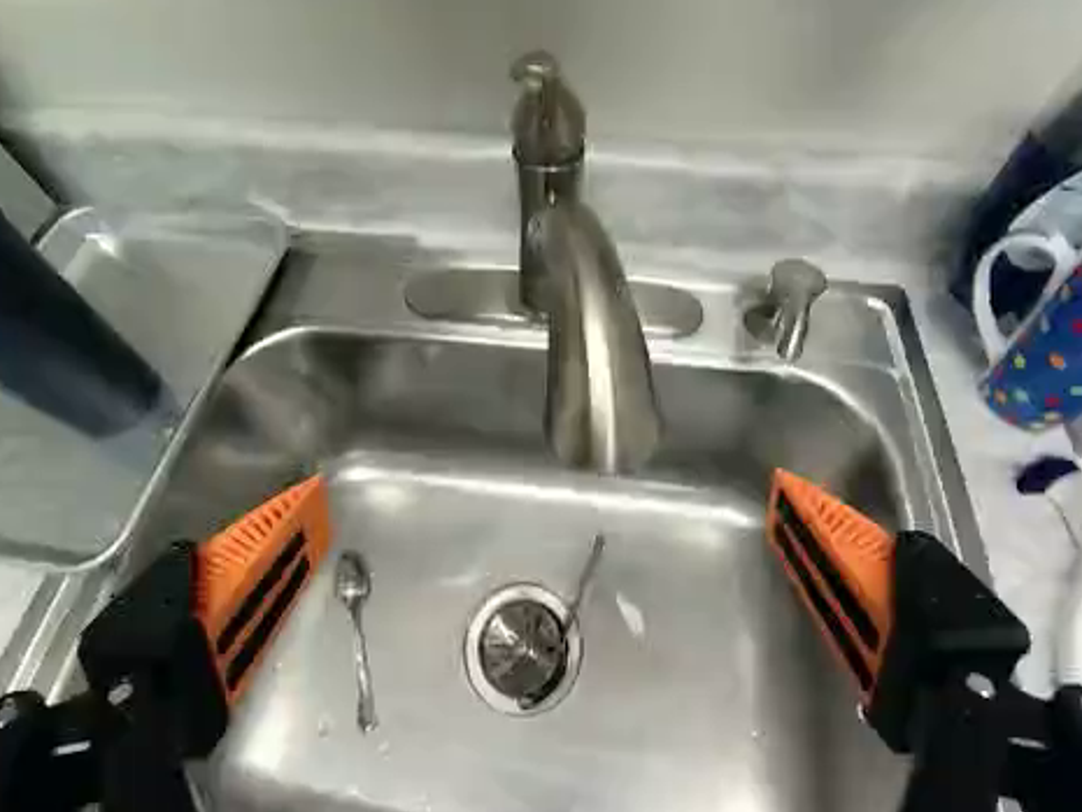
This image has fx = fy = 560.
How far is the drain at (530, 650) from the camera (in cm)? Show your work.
True span ≈ 10.9 cm
Edge pixels: (464, 650), (580, 650)
Span in the image = 580 - 464 = 116 px
Depth = focal length * true span / span in the image = 560 * 10.9 / 116 = 52.6 cm
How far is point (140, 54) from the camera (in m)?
0.454
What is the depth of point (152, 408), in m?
0.438
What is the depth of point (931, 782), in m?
0.087
